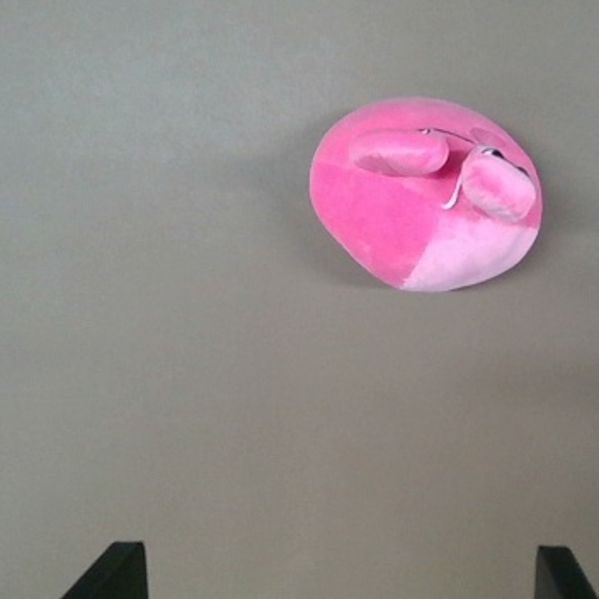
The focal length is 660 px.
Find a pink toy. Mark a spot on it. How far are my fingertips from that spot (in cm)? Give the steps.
Where the fingertips would meet: at (341, 588), depth ≈ 16.4 cm
Pink toy: at (424, 188), depth ≈ 45.2 cm
Ahead = object depth - fingertip depth = 45.2 - 16.4 = 28.8 cm
Right of the fingertips ≈ 3.9 cm
Down from the fingertips ≈ -16.6 cm
Straight-line distance = √(ahead² + right² + down²) = √(28.8² + 3.9² + (-16.6)²) = 33.5 cm
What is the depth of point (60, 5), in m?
0.588
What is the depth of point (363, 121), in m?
0.483
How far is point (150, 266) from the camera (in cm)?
63.4
